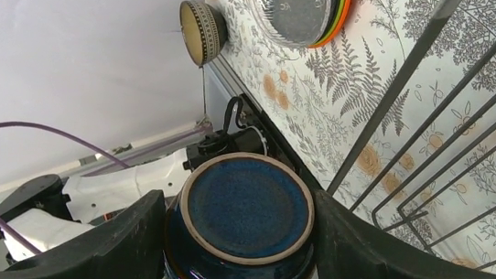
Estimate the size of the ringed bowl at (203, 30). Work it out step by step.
Physical size ≈ 9.6 cm
Edge pixels: (197, 2), (212, 60)
Apparent size = √((212 − 197)² + (60 − 2)²) = 60 px
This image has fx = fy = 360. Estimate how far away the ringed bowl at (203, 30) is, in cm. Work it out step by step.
Distance = focal length × physical size ÷ apparent size = 360 × 9.6 ÷ 60 = 57.6 cm
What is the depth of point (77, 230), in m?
0.448
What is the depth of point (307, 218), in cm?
13.0
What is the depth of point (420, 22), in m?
0.275
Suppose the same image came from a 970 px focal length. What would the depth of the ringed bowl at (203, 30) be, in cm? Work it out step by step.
Distance = focal length × physical size ÷ apparent size = 970 × 9.6 ÷ 60 = 155.2 cm
